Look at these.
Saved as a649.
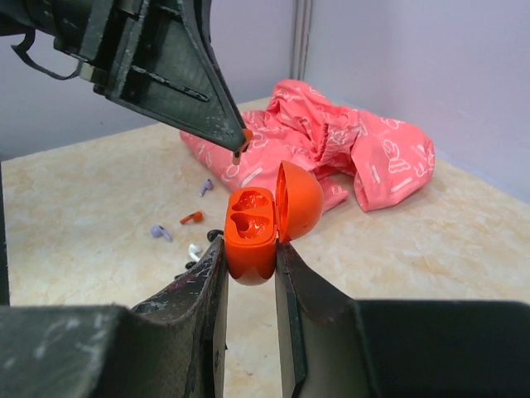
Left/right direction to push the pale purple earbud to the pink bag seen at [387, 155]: right.
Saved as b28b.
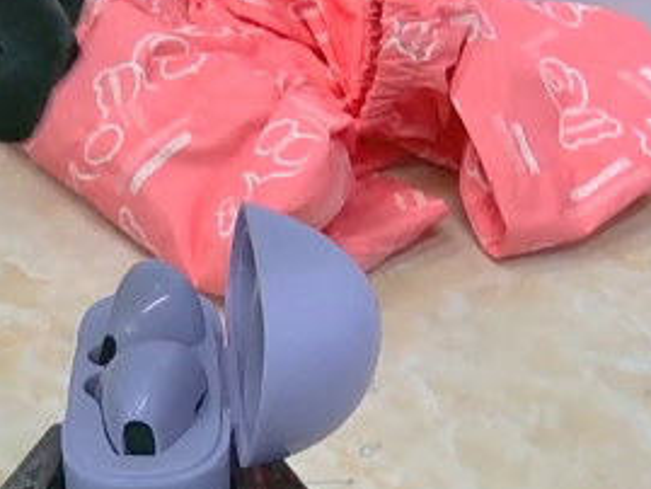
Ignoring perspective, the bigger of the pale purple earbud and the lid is the lid.
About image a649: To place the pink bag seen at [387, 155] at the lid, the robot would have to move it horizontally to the left in the image.
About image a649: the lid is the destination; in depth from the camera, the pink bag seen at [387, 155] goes closer
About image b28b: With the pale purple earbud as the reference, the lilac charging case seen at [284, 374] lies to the right in the picture.
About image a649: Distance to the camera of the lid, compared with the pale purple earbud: closer.
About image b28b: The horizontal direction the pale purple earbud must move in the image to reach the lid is right.
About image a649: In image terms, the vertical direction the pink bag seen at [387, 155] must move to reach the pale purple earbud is down.
